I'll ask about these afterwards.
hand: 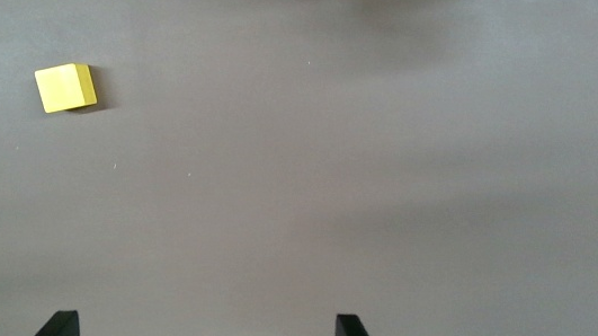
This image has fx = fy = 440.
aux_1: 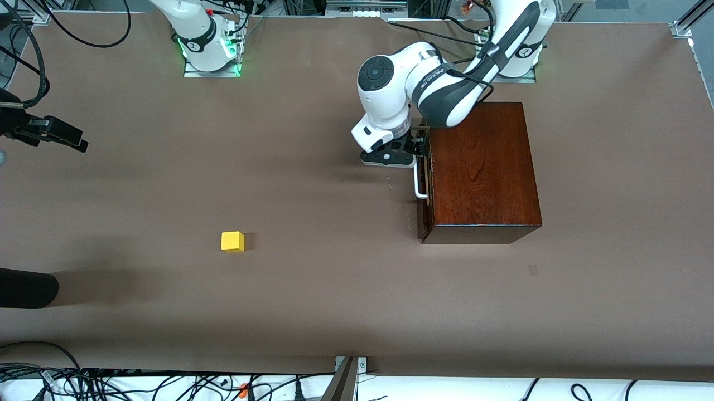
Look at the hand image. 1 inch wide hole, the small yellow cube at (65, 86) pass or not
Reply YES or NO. NO
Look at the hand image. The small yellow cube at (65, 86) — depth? Around 19.9 inches
